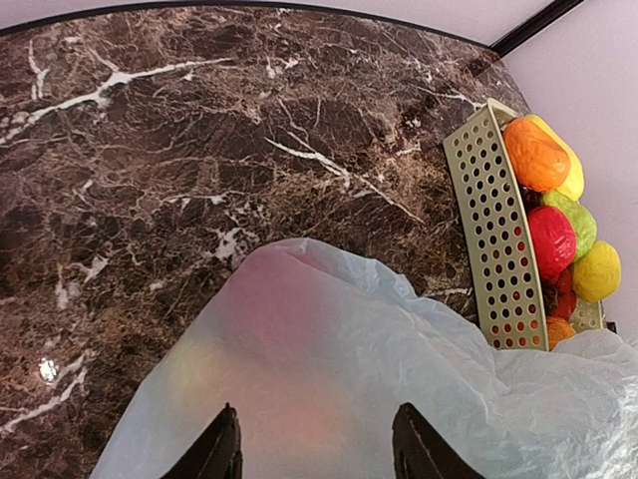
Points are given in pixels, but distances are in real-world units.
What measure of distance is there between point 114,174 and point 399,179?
9.86 inches

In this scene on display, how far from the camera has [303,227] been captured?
26.0cm

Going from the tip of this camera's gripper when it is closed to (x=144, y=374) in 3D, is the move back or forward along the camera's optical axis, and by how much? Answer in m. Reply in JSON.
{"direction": "forward", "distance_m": 0.089}

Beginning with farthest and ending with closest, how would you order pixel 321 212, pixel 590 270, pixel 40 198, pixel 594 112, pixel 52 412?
pixel 594 112 > pixel 590 270 > pixel 321 212 > pixel 40 198 > pixel 52 412

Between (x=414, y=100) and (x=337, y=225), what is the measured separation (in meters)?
0.214

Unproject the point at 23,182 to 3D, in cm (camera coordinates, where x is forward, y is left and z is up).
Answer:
(17.0, 19.2, 3.9)

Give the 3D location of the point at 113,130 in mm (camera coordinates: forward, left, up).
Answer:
(208, 142, 79)

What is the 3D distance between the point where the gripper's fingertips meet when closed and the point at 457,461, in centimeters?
4.5

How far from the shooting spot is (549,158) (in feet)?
0.850

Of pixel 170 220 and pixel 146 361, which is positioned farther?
pixel 170 220

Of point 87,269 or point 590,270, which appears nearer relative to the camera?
point 87,269

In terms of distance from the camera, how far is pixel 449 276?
321 millimetres

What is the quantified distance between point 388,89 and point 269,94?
0.509ft

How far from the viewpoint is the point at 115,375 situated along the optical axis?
0.173 m

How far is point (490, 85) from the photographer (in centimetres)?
51.7

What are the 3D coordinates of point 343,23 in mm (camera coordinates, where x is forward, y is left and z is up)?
(362, -40, 267)

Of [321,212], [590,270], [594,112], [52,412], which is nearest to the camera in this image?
[52,412]

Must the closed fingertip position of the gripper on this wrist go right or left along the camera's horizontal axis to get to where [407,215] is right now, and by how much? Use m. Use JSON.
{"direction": "right", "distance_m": 0.089}

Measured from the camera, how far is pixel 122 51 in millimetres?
224

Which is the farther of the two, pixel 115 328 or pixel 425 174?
pixel 425 174

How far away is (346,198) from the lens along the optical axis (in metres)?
0.286

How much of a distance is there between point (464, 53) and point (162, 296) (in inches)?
23.78

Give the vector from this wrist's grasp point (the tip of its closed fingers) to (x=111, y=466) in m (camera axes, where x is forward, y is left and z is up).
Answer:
(0.058, 0.122, -0.081)

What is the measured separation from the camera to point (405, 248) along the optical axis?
30.2 cm

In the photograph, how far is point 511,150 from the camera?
28.4 cm

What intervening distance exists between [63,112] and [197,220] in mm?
135

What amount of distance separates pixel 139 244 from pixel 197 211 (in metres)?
0.047
